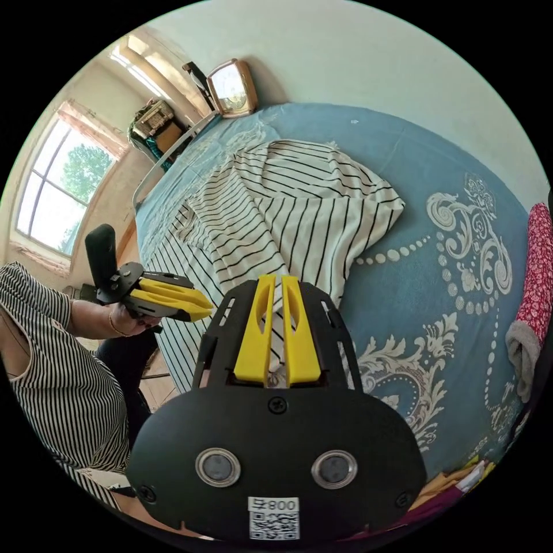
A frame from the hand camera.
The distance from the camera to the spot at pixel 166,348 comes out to 32.9 cm.
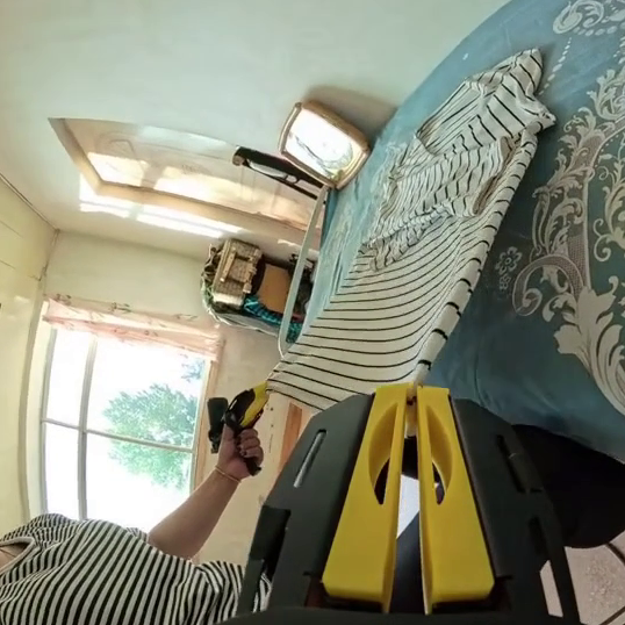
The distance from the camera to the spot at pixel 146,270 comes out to 349.8 cm.
